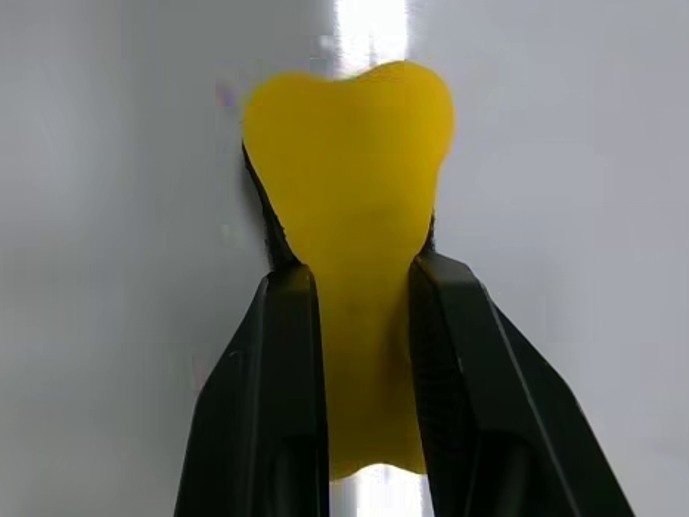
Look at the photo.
Please report the distance between the lens and the eraser located at (345,203). Measure in m.
Answer:
0.092
Tell me the distance from the camera to the spot at pixel (292,164). Measure in m.
Answer:
0.091
Measure the straight-line distance from the eraser located at (345,203) to the spot at pixel (149,53). Measure in m.
Answer:
0.049
distance from the spot at pixel (67,36) to the spot at pixel (292,164)? Measure in m.
Answer:
0.052
Compute the depth of the spot at pixel (374,260) in camera coordinates. Measure in m.
Answer:
0.092
How far does the spot at pixel (312,328) lie from the point of view of this shot? Measure in m.
Answer:
0.075
